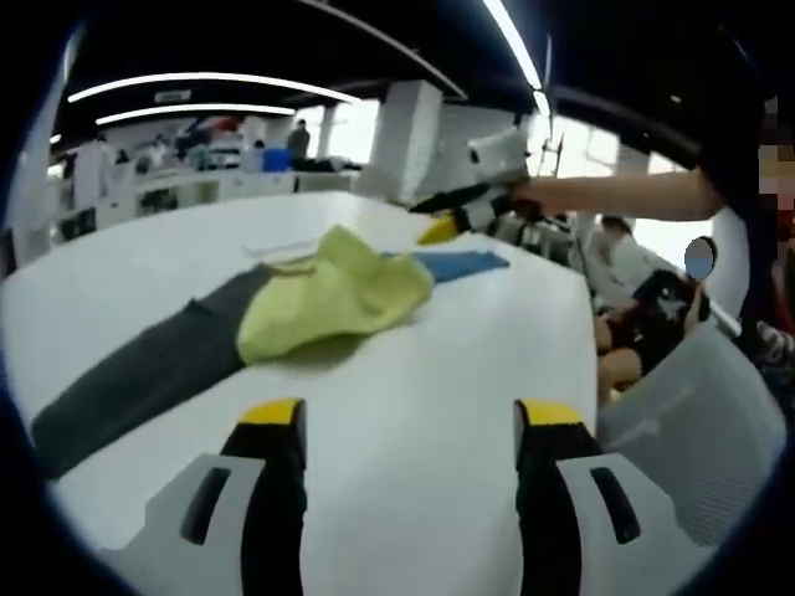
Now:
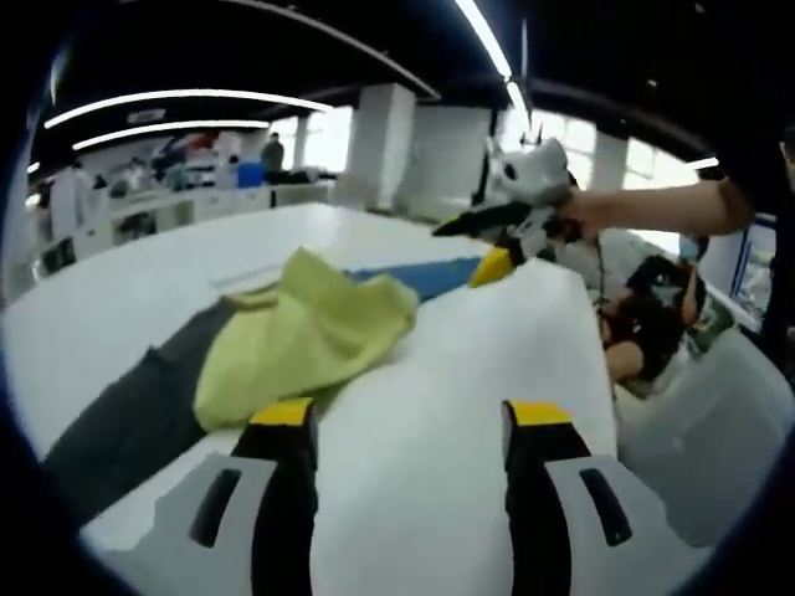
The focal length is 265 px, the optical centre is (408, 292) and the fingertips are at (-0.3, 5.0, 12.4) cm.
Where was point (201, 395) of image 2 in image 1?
[243, 336]
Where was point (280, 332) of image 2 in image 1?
[316, 292]
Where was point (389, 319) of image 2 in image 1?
[409, 290]
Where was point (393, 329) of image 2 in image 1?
[411, 298]
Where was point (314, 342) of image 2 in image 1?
[347, 299]
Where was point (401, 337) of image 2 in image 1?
[417, 306]
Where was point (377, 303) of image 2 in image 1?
[400, 276]
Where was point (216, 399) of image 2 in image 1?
[257, 339]
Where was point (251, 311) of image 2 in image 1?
[288, 276]
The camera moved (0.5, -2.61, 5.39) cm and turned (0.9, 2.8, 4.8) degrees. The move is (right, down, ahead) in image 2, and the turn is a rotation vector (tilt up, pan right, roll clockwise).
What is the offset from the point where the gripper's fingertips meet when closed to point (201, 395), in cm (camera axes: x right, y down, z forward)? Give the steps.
Match in image 1: (243, 336)
Lens distortion: too large to triangulate
Depth ≈ 16.0 cm
Right of the camera ≈ -17.5 cm
Down from the camera ≈ 8.7 cm
Offset = (right, down, depth) - fingertips = (-17.5, 8.7, 16.0) - (-0.3, 5.0, 12.4) = (-17.2, 3.7, 3.6) cm
If I closed now, would that point be between the fingertips? no
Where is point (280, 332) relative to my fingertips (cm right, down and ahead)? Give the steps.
Match in image 1: (316, 292)
Lens distortion: too large to triangulate
Depth ≈ 20.9 cm
Right of the camera ≈ -11.1 cm
Down from the camera ≈ 3.5 cm
Offset = (right, down, depth) - fingertips = (-11.1, 3.5, 20.9) - (-0.3, 5.0, 12.4) = (-10.8, -1.5, 8.5) cm
If I closed now, would that point be between the fingertips? no
